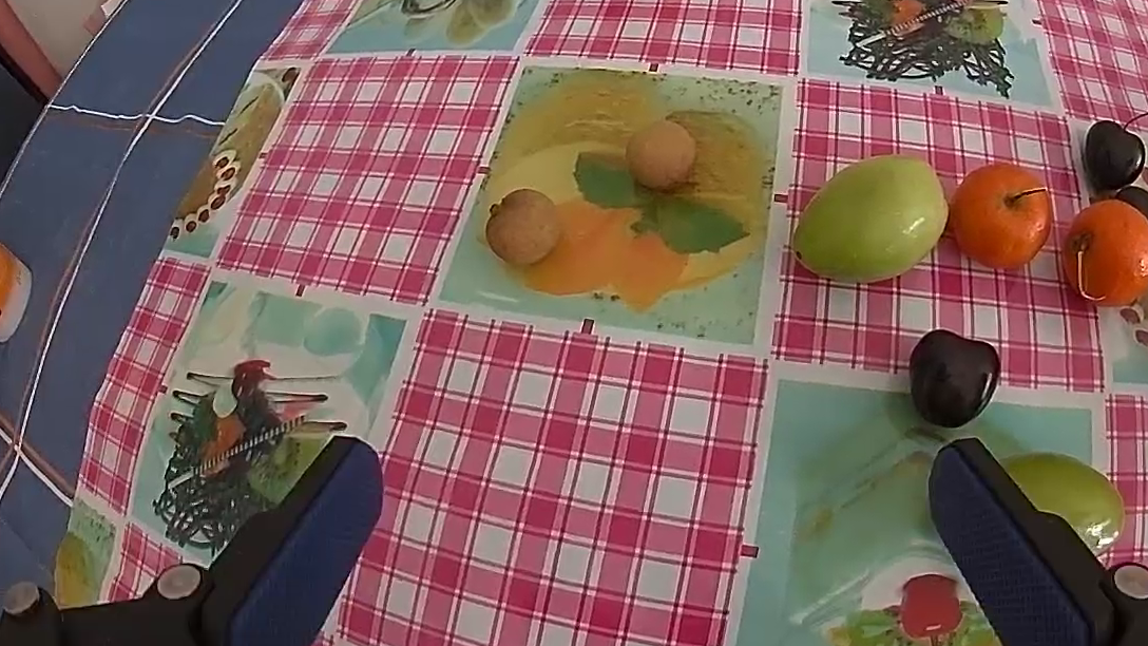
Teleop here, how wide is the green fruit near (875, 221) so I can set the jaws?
37 millimetres.
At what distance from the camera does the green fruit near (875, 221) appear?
189 millimetres.
